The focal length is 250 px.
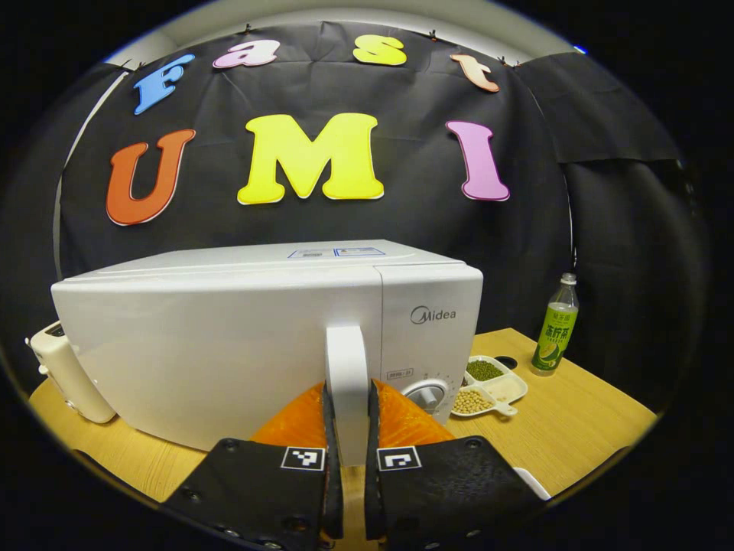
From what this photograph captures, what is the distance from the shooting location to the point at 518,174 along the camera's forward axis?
587 mm

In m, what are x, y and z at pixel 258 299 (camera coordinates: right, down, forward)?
(-0.063, 0.016, 0.132)

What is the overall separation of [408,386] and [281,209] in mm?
532

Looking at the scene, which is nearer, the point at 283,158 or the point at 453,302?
the point at 453,302

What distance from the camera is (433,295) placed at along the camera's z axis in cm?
14.8

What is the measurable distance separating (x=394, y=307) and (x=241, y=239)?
1.695 feet

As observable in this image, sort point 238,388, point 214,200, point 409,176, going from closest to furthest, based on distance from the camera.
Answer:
point 238,388 → point 214,200 → point 409,176

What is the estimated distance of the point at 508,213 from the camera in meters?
0.603

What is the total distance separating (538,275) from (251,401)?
0.788 meters

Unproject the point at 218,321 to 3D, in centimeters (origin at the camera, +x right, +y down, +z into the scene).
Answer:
(-9.1, 3.1, 12.8)

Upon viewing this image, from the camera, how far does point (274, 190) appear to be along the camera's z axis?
1.762 ft

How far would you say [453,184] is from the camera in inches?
24.12

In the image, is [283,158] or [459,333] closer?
[459,333]

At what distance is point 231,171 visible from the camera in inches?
19.61

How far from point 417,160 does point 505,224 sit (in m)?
0.322

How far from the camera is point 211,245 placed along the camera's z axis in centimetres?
50.9

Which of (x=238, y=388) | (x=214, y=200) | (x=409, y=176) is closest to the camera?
(x=238, y=388)

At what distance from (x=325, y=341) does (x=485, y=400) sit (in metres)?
0.314

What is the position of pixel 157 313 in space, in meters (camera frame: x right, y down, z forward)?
(-0.139, 0.028, 0.117)

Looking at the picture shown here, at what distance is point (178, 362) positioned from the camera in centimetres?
12.6

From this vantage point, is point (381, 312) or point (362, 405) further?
point (381, 312)

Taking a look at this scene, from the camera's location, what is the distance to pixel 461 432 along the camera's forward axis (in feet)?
0.819

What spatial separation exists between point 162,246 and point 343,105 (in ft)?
2.159
